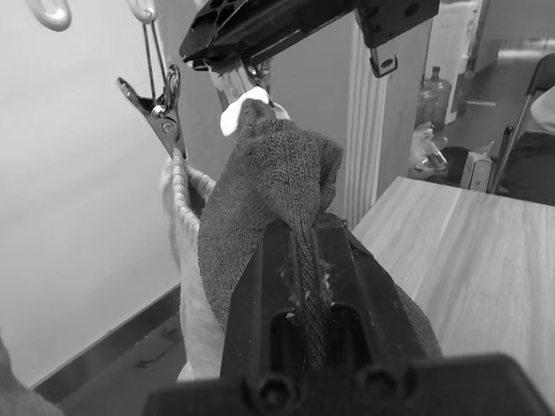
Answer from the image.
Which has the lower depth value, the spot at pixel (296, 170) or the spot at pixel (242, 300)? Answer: the spot at pixel (242, 300)
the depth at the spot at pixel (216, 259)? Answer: 10.5 cm
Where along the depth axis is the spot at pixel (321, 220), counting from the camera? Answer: 9.2 cm
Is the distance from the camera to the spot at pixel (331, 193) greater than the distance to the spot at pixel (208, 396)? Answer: yep
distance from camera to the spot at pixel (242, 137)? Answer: 10.5 cm
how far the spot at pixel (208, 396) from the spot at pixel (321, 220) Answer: 5.4 cm
